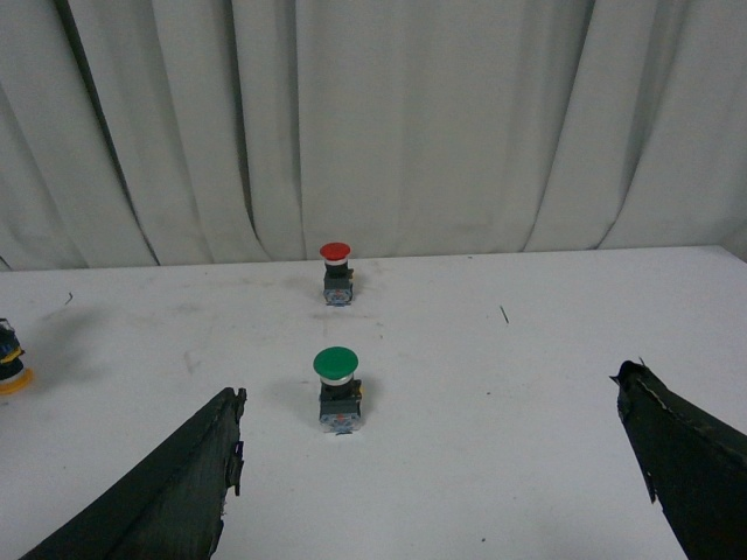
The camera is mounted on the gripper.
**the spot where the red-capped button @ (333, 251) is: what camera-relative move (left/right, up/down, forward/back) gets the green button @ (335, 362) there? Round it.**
Left: 2 cm, up: 11 cm and forward: 18 cm

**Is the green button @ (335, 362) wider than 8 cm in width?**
No

